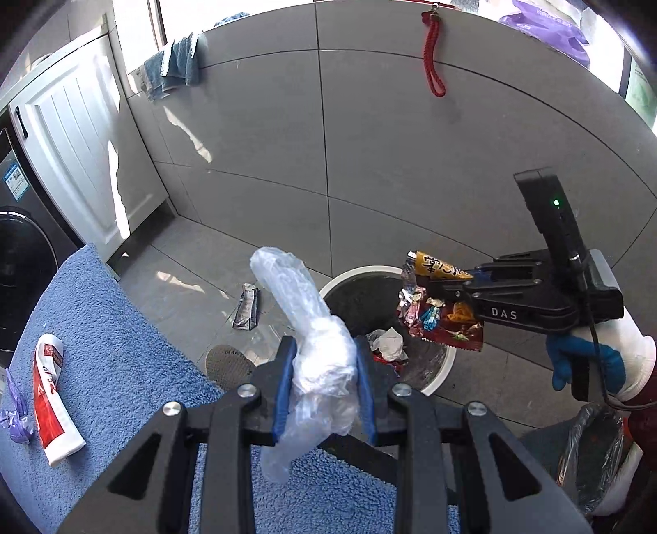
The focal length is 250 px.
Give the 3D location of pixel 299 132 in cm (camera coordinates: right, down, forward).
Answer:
(-4.6, -26.3, 40.4)

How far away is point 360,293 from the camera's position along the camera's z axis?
18.67 inches

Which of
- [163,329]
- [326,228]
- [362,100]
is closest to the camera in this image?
[362,100]

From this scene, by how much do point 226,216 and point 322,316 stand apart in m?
0.782

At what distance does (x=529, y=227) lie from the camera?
309 millimetres

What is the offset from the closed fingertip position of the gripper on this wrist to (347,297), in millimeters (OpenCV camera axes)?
(42, 2, 333)

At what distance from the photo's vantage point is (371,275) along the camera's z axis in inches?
17.57

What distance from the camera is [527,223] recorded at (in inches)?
12.06

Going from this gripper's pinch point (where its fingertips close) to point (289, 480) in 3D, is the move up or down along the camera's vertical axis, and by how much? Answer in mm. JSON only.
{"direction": "down", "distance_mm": 84}

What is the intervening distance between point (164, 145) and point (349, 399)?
2.959 ft

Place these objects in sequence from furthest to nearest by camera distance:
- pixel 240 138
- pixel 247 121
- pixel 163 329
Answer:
pixel 163 329
pixel 240 138
pixel 247 121

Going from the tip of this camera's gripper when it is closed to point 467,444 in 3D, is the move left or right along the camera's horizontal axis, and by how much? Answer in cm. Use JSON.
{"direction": "right", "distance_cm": 4.3}

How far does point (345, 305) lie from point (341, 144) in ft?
0.964

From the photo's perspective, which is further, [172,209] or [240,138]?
[172,209]

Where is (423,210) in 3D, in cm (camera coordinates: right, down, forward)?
(17.6, -11.8, 41.5)

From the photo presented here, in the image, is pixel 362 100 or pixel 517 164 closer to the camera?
pixel 517 164

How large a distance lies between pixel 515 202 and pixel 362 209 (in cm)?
29.1

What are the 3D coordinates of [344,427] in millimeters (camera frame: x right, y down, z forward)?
(9, 66, 96)

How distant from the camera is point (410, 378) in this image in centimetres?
40.3

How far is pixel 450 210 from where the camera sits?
383mm

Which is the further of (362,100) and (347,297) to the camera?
(347,297)

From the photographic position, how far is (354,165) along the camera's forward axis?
0.413 m

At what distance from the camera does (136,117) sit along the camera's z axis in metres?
0.560

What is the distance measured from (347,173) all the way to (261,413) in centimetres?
43.7

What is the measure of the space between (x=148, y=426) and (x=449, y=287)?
224 millimetres

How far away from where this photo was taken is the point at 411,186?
1.274ft

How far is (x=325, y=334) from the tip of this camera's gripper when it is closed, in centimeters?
2.3
